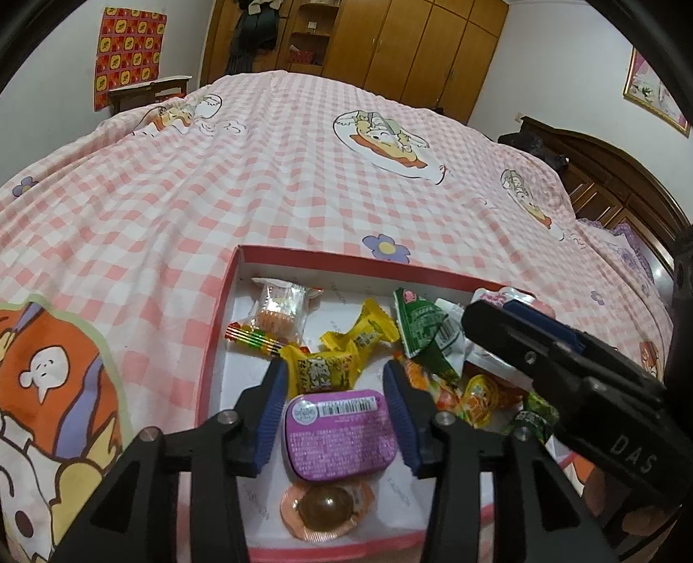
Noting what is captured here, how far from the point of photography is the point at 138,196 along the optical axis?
0.221 meters

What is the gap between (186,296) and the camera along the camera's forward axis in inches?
6.08

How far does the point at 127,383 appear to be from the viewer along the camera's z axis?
9.5cm

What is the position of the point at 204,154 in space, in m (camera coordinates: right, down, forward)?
(-0.202, -0.186, 0.322)

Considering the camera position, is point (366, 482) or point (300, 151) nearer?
point (366, 482)

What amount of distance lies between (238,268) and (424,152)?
61.9cm

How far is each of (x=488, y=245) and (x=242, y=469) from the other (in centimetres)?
41.8

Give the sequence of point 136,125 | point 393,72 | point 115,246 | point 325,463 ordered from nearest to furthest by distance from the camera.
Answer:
point 325,463 < point 115,246 < point 136,125 < point 393,72

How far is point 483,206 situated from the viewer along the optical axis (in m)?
0.445

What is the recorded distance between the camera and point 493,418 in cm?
16.5

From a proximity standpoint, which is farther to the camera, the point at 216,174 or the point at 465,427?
the point at 216,174

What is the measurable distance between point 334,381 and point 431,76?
3032mm

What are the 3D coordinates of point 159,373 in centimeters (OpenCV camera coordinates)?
(-9.9, 4.7, 11.3)

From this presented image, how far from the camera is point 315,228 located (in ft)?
0.844

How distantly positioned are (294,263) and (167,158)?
301mm

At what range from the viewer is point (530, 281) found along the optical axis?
33.0 cm

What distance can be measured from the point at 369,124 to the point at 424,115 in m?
0.302

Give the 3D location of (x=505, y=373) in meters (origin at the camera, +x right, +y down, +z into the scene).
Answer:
(0.107, 0.060, 0.152)

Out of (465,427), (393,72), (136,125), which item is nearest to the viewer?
(465,427)

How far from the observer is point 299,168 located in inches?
13.70

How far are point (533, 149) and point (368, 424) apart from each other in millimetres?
1564

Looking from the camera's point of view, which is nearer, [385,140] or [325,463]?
[325,463]

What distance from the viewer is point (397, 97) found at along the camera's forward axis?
226.2 cm
